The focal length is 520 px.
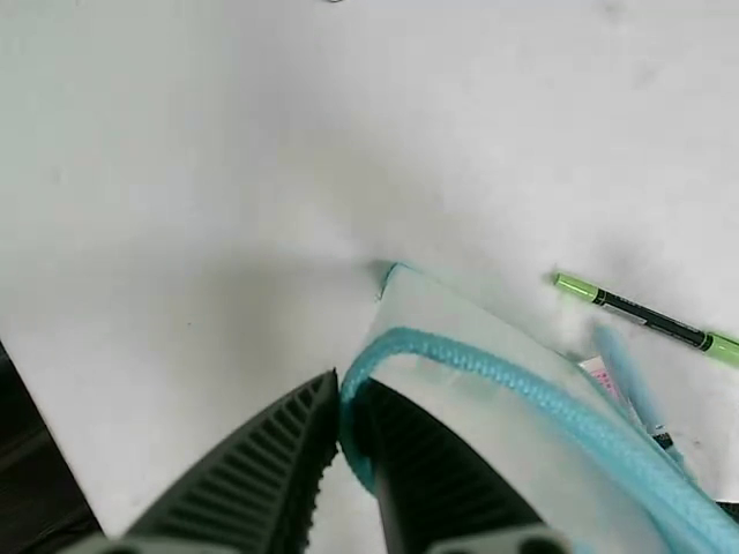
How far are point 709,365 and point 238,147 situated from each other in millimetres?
311

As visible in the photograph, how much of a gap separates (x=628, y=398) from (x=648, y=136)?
0.551 feet

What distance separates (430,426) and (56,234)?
0.280m

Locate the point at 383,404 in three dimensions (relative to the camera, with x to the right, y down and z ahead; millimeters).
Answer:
(3, 30, 122)

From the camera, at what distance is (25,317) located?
0.979ft

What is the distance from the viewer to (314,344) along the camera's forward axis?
0.986 feet

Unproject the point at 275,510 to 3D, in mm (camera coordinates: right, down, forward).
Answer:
(-16, 38, 86)

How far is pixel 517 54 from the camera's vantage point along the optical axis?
0.341m

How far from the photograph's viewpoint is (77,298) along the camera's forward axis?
11.84 inches

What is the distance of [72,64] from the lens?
1.049 feet

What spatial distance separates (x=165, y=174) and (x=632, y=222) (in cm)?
28.7

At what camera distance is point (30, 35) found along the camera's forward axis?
321 millimetres

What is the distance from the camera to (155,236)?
30.6 cm

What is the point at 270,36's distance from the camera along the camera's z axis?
1.093 ft

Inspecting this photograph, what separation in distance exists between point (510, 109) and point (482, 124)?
23 millimetres

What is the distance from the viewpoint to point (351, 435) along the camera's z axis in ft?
0.412

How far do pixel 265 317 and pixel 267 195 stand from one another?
0.073 meters

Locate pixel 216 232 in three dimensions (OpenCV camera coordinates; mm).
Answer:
(-90, -27, 308)
